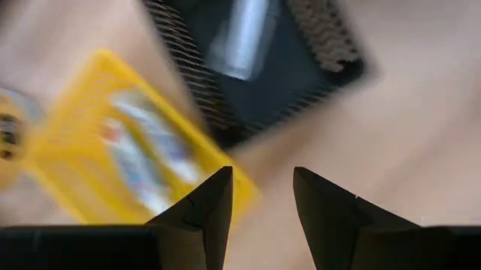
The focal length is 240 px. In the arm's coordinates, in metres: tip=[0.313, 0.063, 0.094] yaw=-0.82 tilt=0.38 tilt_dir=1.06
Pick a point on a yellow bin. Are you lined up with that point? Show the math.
Yellow bin: pixel (69, 161)
Spot straight below the gripper: (269, 161)
Gap right in the image ≈ -0.171 m
Gap up in the image ≈ 0.000 m
Image right, in the arm's axes = (cos(yaw), sin(yaw)) = (cos(-0.82), sin(-0.82)) = (0.682, -0.731)
Image up, in the arm's axes = (-sin(yaw), cos(yaw)) = (0.731, 0.682)
Move = gap right × image right + gap up × image up = -0.171 × (0.682, -0.731) + 0.000 × (0.731, 0.682) = (-0.117, 0.125) m
Target = tip + move = (0.313, 0.063) + (-0.117, 0.125) = (0.196, 0.188) m
Distance to move = √((-0.117)² + 0.125²) = 0.171 m
Lined up (within 0.02 m)? 0.171 ≥ 0.02, so no
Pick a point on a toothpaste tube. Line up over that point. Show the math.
Toothpaste tube: pixel (134, 165)
Spot straight below the gripper: (269, 161)
Gap right in the image ≈ -0.112 m
Gap up in the image ≈ -0.002 m
Image right, in the arm's axes = (cos(yaw), sin(yaw)) = (cos(-0.82), sin(-0.82)) = (0.682, -0.731)
Image up, in the arm's axes = (-sin(yaw), cos(yaw)) = (0.731, 0.682)
Move = gap right × image right + gap up × image up = -0.112 × (0.682, -0.731) + (-0.002) × (0.731, 0.682) = (-0.078, 0.081) m
Target = tip + move = (0.313, 0.063) + (-0.078, 0.081) = (0.235, 0.144) m
Distance to move = √((-0.078)² + 0.081²) = 0.112 m
Lined up to begin with (within 0.02 m)? 0.112 ≥ 0.02, so no
